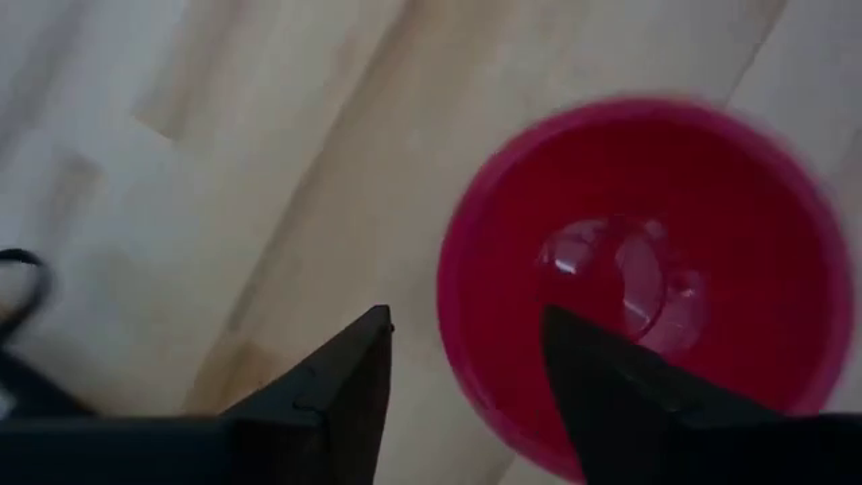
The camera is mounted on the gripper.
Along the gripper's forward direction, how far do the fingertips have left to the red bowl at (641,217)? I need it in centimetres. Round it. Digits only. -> 8
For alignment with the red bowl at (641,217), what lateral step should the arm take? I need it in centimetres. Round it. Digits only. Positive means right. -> +7
